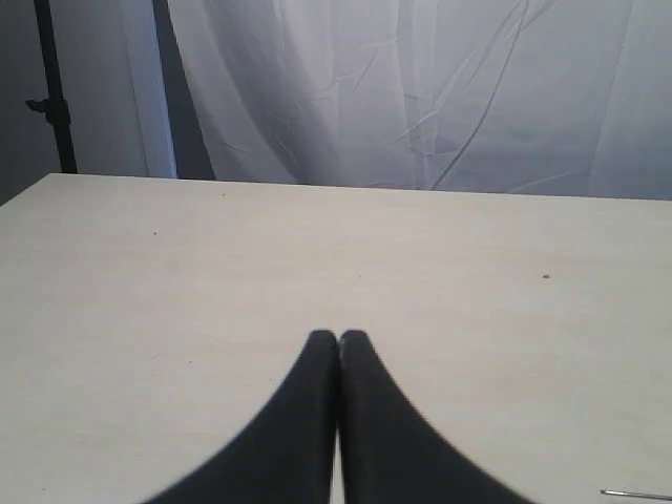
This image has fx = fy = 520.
How far back from the lens is the spot at pixel (300,486) in millimeters? Roughly is fine. Number only. 61
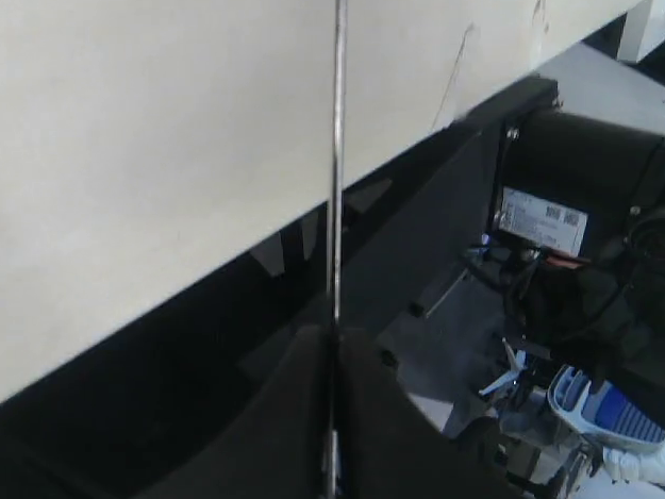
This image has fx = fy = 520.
How far back from the lens is the spot at pixel (501,49) in millimeters? Roughly is fine. Number only. 356
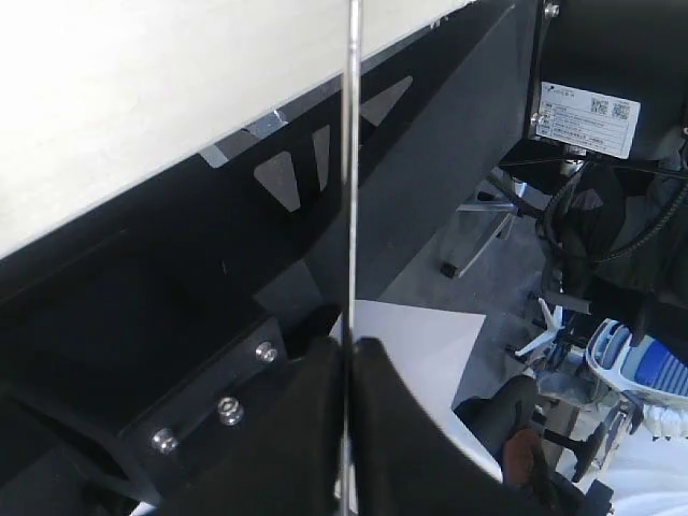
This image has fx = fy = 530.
How far back from the lens is the spot at pixel (678,115) in millimeters? Roughly is fine. Number only. 289
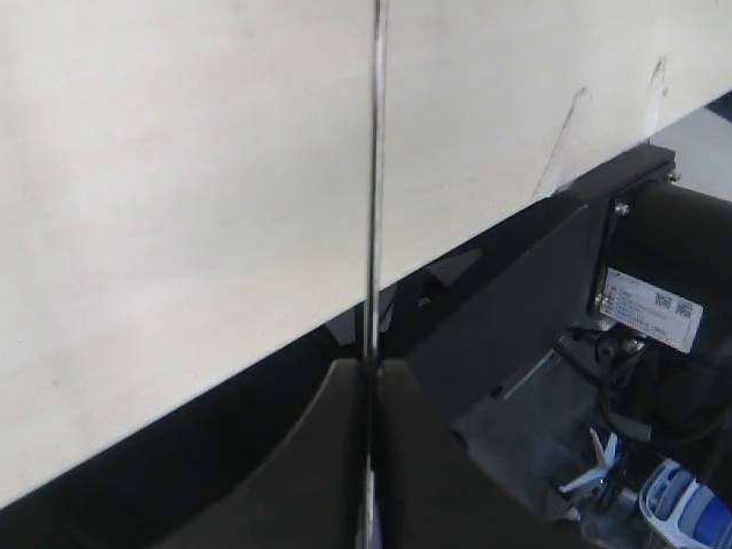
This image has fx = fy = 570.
How far back from the lens is the spot at pixel (144,41) in millimeters? Roughly is fine. Number only. 148
